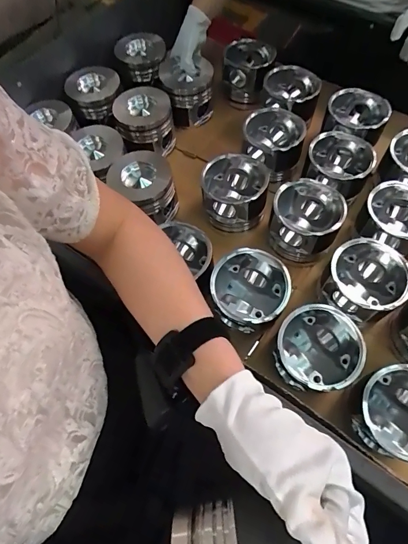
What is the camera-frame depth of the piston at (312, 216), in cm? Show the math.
Edge pixels: (308, 178), (308, 263)
Physical span across the line of sight: about 14.1 cm
Span in the image = 263 - 178 = 85 px
Focal length: about 360 px
Distance = focal length * physical span / span in the image = 360 * 14.1 / 85 = 59.7 cm
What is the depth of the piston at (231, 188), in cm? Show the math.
Edge pixels: (235, 153), (235, 232)
Physical span across the line of sight: about 14.1 cm
Span in the image = 232 - 153 = 79 px
Distance = focal length * physical span / span in the image = 360 * 14.1 / 79 = 64.3 cm
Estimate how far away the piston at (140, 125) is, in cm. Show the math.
Edge pixels: (143, 86), (143, 150)
Physical span across the line of sight: about 13.3 cm
Span in the image = 150 - 86 = 64 px
Distance = focal length * physical span / span in the image = 360 * 13.3 / 64 = 74.8 cm
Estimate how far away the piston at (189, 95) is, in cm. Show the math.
Edge pixels: (196, 55), (196, 125)
Physical span across the line of sight: about 15.6 cm
Span in the image = 125 - 55 = 70 px
Distance = focal length * physical span / span in the image = 360 * 15.6 / 70 = 80.2 cm
